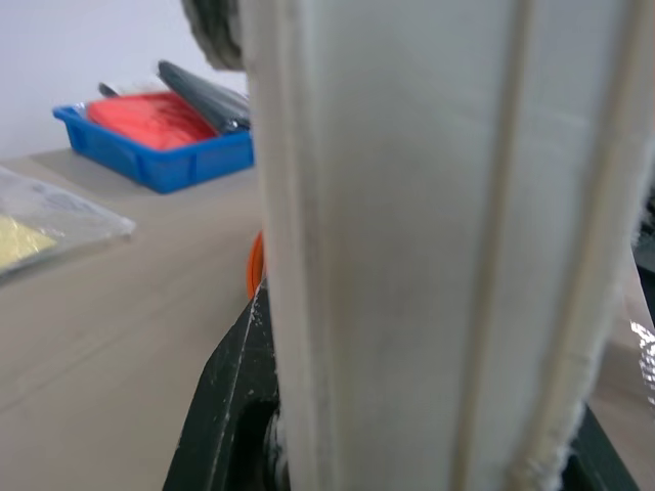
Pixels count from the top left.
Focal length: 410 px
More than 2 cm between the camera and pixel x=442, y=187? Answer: Yes.
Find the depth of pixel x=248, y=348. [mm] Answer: Roughly 69 mm.
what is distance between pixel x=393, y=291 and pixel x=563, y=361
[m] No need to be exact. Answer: Roughly 0.03 m.
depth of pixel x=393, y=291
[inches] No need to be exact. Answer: Roughly 2 in.
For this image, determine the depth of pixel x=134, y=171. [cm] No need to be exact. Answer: Roughly 53 cm.
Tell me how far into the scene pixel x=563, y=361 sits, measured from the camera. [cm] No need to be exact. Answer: Roughly 6 cm.
